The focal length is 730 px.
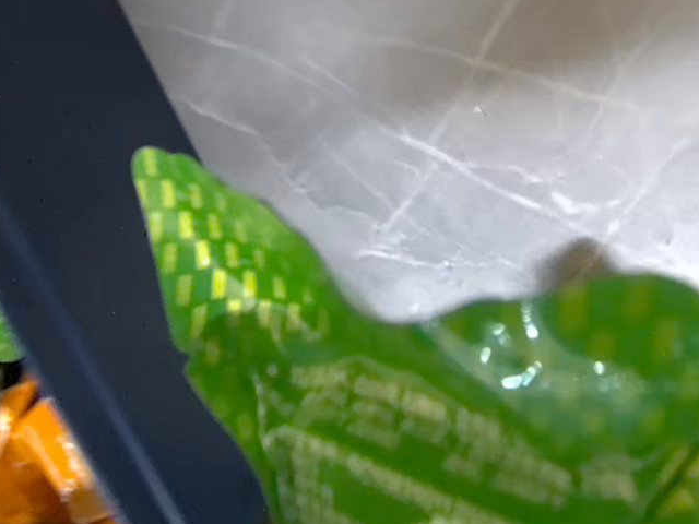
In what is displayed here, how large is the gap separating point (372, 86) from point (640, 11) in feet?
0.19

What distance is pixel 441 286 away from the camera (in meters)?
0.17

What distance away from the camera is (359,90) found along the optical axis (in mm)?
158

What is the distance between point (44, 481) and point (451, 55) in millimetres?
140

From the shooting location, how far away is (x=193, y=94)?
17.2cm

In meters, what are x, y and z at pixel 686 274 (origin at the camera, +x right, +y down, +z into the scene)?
(0.071, 0.002, 0.151)

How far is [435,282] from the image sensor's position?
171 millimetres

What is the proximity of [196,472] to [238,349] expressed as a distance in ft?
0.24

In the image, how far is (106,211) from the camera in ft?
0.48

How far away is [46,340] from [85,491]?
0.08 meters

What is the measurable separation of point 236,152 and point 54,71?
4.4cm

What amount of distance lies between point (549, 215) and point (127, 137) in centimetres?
9.0

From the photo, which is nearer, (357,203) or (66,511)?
(357,203)

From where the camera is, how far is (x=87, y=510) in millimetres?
202

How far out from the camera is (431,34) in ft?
0.48

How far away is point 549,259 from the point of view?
160 millimetres

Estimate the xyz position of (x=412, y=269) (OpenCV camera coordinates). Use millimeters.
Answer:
(15, 0, 172)

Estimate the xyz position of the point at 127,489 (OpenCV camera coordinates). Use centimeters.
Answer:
(-3.7, 3.5, 14.1)

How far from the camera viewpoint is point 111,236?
147mm
